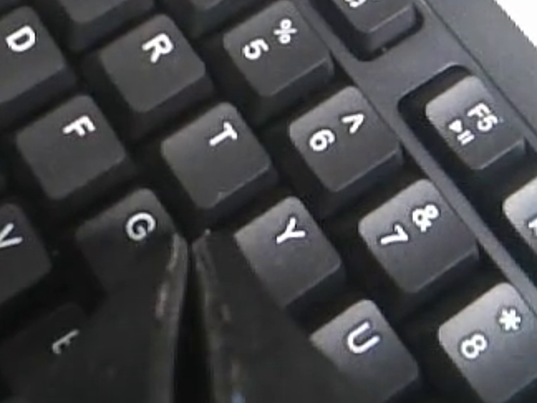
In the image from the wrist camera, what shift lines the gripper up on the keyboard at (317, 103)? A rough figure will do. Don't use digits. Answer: Right two centimetres / up three centimetres
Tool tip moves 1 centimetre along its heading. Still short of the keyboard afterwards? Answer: Yes
